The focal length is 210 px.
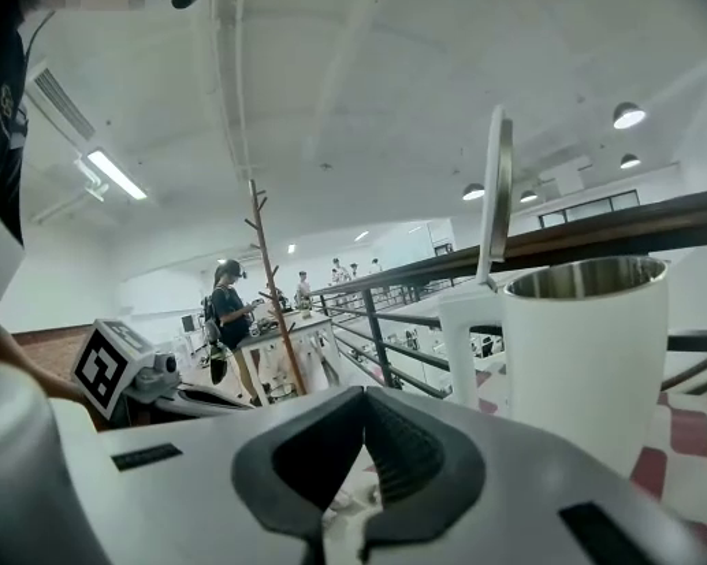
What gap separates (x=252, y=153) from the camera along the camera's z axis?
306.6cm

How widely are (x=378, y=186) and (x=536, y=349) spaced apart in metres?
4.680

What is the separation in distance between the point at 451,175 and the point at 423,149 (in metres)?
1.278

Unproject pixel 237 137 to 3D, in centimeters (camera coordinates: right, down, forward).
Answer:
(-178.3, -218.1, 255.2)

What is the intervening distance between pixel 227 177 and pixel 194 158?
0.713 meters

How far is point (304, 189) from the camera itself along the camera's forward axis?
3920 millimetres

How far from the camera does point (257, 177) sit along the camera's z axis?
11.668 ft

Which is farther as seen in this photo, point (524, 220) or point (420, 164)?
point (524, 220)

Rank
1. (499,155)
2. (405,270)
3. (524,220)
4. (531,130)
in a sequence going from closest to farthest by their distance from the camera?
1. (499,155)
2. (405,270)
3. (531,130)
4. (524,220)

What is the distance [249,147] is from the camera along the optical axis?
2.906 meters

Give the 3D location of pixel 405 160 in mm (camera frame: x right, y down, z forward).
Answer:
(1072, -2603, 3942)

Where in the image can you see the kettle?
(585, 352)

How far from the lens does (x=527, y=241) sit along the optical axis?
1.151 feet

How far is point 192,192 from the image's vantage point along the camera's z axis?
3.287 m

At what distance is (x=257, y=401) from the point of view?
195.4cm

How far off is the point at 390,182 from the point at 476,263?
14.310 ft

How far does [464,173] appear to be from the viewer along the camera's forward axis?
14.383ft

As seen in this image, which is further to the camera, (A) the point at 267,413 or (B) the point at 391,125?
(B) the point at 391,125
